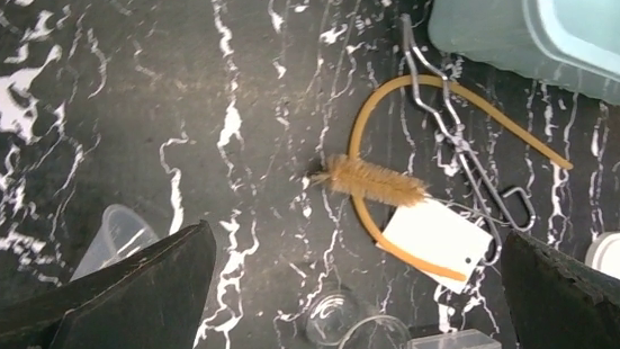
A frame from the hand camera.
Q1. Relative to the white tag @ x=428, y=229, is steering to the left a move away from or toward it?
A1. Away from

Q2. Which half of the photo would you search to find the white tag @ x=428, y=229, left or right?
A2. Right

